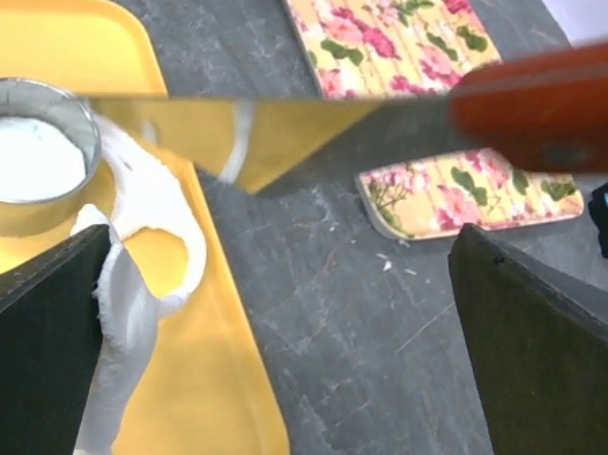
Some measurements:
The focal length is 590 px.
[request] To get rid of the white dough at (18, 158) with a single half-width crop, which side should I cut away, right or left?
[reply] left
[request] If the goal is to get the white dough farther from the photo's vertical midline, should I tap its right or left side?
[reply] right
